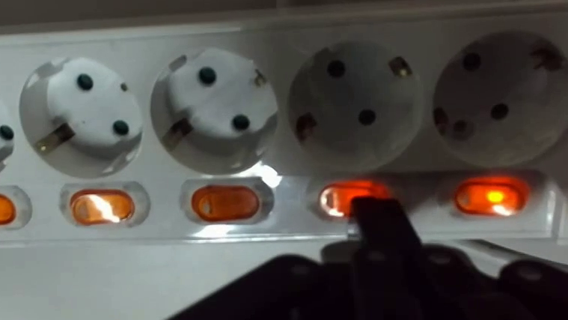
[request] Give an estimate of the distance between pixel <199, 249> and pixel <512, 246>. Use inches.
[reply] About 5.1 in.
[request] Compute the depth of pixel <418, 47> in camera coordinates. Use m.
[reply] About 0.158 m.
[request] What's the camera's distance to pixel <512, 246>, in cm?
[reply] About 21.9 cm.
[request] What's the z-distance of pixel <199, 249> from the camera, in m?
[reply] About 0.238 m.
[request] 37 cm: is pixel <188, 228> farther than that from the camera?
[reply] No.
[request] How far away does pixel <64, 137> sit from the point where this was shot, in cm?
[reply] About 18.8 cm.
